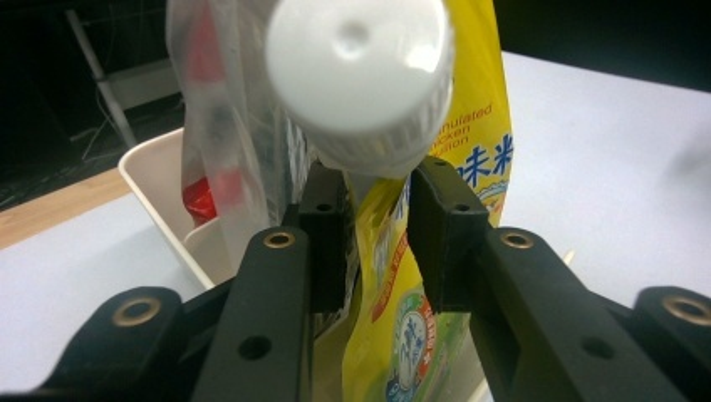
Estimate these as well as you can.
estimated 3D distance, the point at <574, 379> to the point at <539, 164> (centimetres) = 37
sensor-to-point at <574, 379> distance (centimetres) = 5
closer: the point at <539, 164> or the point at <123, 144> = point at <539, 164>
distance from camera to the point at <116, 305> (centimetres) = 6
depth margin the point at <15, 190> over the point at <285, 295> (centimetres) = 133
range the point at <116, 305> to the point at <285, 295> (centimetres) = 3
lens-to-point at <582, 104> distance (centimetres) = 48
